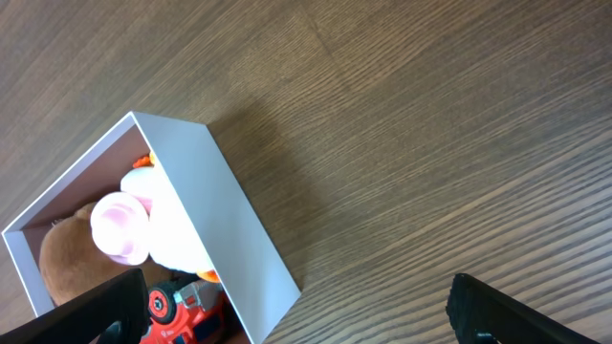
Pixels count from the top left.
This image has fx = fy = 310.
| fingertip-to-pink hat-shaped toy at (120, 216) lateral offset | 16.0 cm left |
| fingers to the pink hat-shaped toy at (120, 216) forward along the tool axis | 15.3 cm |
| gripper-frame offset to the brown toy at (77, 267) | 19.6 cm left, 11.5 cm down, 13.4 cm forward |
